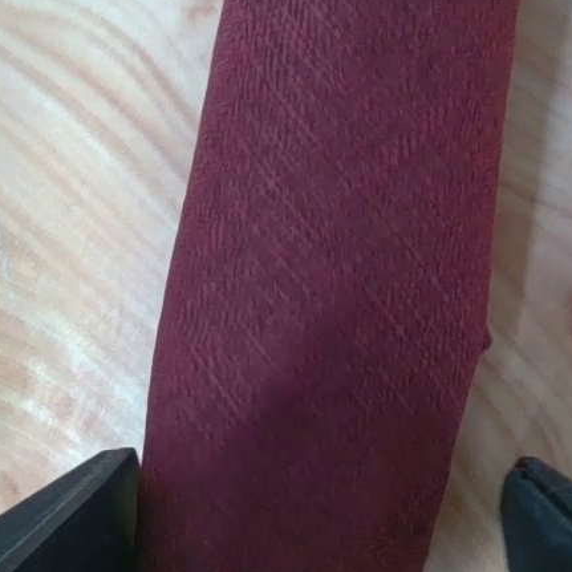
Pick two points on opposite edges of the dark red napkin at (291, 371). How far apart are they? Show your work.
True size ≈ 5.0 cm
Edges: (156, 352), (465, 397)
Size in pixels = √((465 − 156)² + (397 − 352)²) = 312 px
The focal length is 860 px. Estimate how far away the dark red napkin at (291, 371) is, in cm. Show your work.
Distance from the camera = focal length × true size ÷ size in pixels = 860 × 5.0 ÷ 312 = 13.8 cm
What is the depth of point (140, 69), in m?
0.17
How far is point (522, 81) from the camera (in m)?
0.14
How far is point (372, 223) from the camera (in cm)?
12.6
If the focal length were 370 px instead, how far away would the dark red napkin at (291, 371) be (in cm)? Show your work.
Distance from the camera = focal length × true size ÷ size in pixels = 370 × 5.0 ÷ 312 = 5.9 cm
